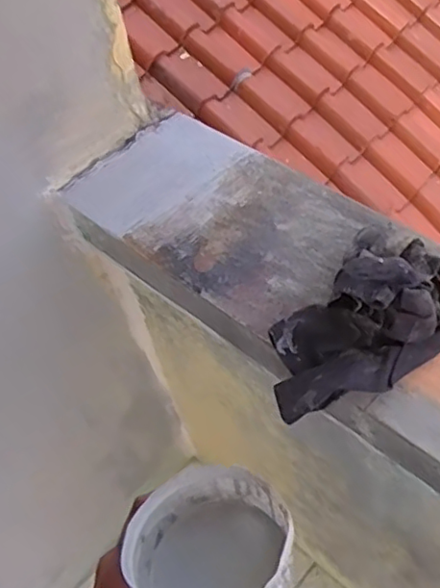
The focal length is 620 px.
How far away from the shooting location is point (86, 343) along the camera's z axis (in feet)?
3.686

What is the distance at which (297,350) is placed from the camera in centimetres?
62.8

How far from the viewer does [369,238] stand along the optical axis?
659mm

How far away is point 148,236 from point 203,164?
0.448ft

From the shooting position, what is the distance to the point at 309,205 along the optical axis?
0.760m

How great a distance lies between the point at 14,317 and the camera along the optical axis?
103.8 cm

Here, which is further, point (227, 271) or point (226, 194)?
point (226, 194)

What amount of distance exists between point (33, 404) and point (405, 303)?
79.3cm

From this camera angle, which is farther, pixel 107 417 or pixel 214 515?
pixel 107 417

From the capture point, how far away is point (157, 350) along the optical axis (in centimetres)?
115.6

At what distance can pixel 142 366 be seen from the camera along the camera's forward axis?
3.865 feet

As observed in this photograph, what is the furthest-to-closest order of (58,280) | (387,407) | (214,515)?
(58,280), (387,407), (214,515)

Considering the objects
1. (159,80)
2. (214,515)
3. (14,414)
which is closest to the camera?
(214,515)

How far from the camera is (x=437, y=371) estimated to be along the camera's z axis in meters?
0.599

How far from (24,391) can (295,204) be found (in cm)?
64.6

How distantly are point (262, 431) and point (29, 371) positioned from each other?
0.437m

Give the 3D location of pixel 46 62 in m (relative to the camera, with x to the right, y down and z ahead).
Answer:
(-0.187, -0.253, 0.684)

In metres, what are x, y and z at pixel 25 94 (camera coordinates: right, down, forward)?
(-0.213, -0.220, 0.696)

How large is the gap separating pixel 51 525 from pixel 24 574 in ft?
0.325

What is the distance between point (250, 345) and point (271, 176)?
0.241 meters

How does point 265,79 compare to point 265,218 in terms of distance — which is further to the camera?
point 265,79

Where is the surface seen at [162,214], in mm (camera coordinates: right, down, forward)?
(-70, -101, 783)

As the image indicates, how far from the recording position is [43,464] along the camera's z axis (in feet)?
4.024
